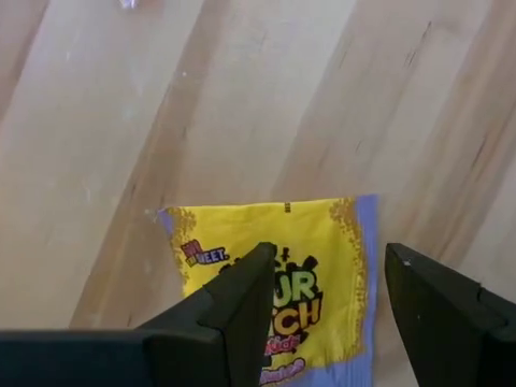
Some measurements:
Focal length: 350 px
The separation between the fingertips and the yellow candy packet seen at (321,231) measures 1.3 cm.
